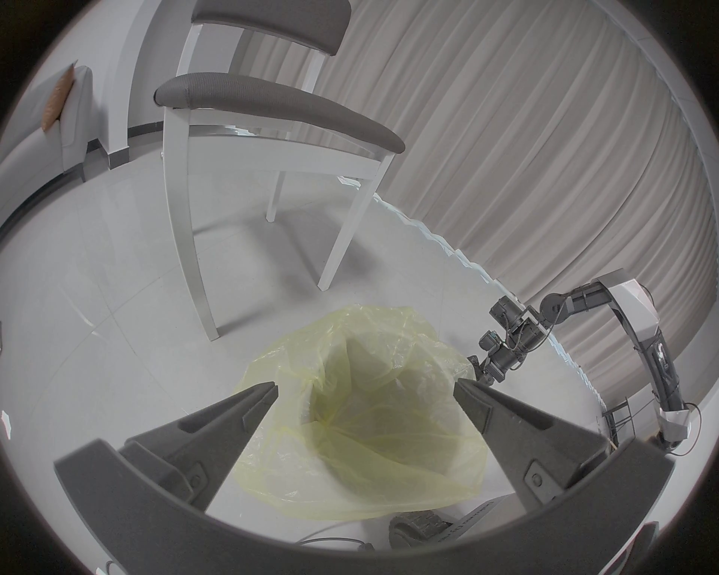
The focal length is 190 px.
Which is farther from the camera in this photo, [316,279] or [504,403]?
[316,279]

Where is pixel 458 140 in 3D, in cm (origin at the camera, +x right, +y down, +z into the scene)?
(60.2, -91.2, 92.8)

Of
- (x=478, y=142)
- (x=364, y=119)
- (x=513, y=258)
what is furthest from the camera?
(x=513, y=258)

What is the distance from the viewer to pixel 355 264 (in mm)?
737

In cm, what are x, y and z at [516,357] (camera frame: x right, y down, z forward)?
(32.5, 14.4, 32.2)

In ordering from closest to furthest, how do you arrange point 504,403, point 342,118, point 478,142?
point 504,403
point 342,118
point 478,142

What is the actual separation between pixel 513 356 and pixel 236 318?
0.63 metres

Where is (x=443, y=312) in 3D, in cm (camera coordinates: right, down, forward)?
(35.1, 10.5, 78.6)

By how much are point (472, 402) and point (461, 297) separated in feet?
3.29

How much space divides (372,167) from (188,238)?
0.32m

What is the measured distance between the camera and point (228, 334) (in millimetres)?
378

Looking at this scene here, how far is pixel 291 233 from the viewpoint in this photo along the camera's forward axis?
0.69 meters

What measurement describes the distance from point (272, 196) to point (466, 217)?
1193mm

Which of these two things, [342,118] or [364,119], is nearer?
[342,118]

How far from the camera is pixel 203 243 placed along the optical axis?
0.49m

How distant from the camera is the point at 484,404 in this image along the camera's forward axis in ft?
0.21

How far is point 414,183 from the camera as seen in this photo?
1204mm

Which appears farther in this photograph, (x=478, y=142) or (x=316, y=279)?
(x=478, y=142)

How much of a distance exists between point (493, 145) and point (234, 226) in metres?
1.44

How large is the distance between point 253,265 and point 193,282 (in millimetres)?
312

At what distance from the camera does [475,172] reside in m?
1.01

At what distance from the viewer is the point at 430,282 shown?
2.950 feet

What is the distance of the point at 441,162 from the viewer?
41.49 inches
